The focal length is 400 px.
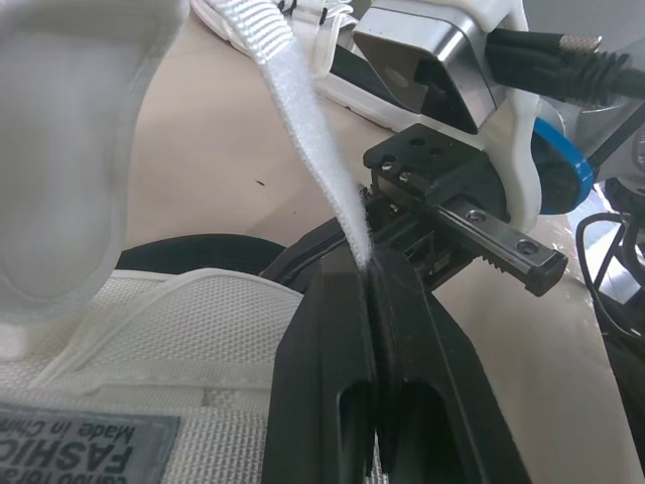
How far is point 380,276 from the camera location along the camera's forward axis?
0.07 m

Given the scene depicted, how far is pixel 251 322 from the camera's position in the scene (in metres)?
0.11

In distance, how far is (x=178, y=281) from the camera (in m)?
0.11

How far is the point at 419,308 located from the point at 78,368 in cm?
7.8

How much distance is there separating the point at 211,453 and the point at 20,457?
0.112 ft

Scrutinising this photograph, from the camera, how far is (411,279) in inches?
2.95

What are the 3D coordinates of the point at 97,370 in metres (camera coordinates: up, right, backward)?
(-0.030, -0.052, -0.091)

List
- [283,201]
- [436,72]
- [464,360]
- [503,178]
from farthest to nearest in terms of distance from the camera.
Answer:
[283,201], [503,178], [436,72], [464,360]

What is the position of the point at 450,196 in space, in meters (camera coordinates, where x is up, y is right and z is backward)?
(0.015, 0.041, -0.129)

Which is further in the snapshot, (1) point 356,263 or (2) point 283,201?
(2) point 283,201

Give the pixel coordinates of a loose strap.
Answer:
(302,130)

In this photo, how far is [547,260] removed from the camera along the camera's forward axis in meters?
0.11

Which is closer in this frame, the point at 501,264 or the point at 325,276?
the point at 325,276

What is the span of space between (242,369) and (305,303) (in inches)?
1.32

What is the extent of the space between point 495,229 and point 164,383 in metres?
0.10

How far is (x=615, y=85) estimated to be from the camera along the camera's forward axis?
0.260ft

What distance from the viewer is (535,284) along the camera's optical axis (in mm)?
112

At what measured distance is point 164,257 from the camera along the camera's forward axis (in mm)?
151
